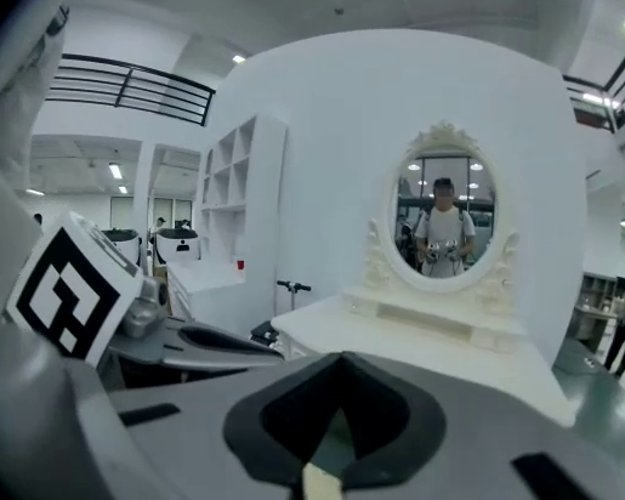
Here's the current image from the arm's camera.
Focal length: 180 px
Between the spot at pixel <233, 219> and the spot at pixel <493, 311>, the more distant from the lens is the spot at pixel <233, 219>.
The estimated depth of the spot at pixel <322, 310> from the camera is 0.80 m.
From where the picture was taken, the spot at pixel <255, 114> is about 1.29 m away.
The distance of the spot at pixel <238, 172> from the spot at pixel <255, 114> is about 0.49 m.
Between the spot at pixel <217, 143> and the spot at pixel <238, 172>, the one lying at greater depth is the spot at pixel <217, 143>.
